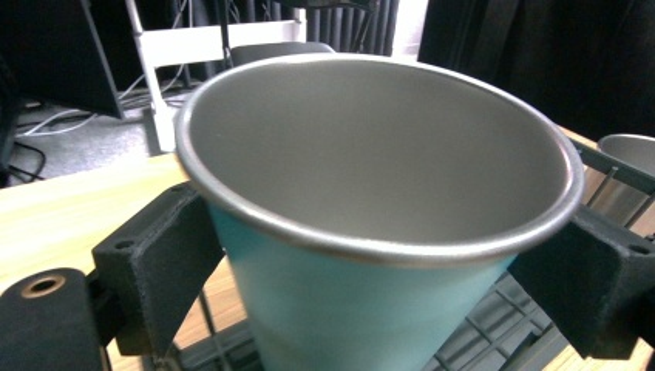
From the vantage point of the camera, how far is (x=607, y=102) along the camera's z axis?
3.528ft

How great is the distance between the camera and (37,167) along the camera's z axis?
1.305 m

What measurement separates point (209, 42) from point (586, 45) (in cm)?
147.9

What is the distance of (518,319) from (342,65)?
151 mm

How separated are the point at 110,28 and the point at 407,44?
1779 millimetres

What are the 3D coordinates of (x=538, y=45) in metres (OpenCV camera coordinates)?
(0.779, -0.519, 1.230)

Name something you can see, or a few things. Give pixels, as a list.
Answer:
- cup (371, 232)

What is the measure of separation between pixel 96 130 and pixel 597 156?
1.849 m

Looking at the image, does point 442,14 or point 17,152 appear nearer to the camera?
point 442,14

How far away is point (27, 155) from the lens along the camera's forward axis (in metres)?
1.370

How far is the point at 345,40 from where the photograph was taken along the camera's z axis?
2.135 meters

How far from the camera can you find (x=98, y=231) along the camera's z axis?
256mm

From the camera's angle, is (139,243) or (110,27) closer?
(139,243)

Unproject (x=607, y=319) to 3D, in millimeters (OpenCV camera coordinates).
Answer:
(53, 25, 63)

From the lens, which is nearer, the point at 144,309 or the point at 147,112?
the point at 144,309

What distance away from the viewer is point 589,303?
6.6cm

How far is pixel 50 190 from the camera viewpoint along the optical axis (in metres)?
0.289

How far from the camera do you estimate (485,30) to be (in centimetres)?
128.1
